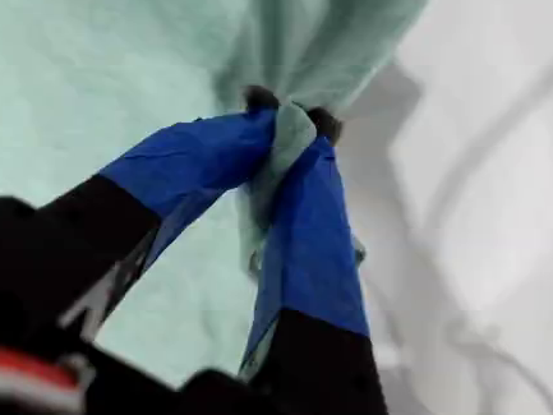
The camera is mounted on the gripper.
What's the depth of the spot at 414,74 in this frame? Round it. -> 10 inches.
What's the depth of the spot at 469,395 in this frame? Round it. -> 11 inches.
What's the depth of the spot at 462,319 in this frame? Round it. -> 11 inches.
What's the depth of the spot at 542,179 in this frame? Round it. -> 10 inches.
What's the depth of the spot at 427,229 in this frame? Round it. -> 11 inches.
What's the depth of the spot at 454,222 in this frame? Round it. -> 11 inches.
